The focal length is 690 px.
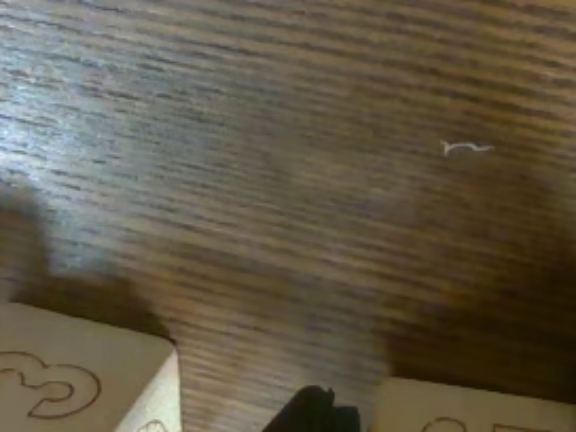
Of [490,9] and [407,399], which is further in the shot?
[407,399]

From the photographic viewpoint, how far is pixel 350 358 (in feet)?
0.346

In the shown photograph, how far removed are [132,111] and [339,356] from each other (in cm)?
4.6

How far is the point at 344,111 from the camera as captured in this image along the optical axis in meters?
0.087

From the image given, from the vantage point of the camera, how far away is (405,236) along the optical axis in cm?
9.2

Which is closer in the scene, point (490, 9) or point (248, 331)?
point (490, 9)

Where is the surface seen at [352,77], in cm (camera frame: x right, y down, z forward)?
(0.8, -1.7, 8.4)

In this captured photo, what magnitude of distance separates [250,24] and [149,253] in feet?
0.131

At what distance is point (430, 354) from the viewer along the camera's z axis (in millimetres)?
100

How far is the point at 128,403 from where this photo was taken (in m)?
0.104

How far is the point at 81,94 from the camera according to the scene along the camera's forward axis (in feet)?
0.324

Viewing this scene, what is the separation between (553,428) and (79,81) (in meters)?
0.079

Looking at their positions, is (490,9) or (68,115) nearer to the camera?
(490,9)

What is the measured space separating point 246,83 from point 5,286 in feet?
0.189

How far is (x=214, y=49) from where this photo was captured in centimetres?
8.9

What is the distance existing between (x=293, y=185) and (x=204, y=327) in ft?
0.100

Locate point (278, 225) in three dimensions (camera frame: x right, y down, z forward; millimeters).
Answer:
(-1, 1, 98)

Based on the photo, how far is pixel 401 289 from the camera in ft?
0.316

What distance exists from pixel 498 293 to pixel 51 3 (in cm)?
6.9

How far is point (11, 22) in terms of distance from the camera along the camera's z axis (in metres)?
0.097

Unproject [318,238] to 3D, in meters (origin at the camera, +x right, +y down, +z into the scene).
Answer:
(0.005, 0.003, 0.097)
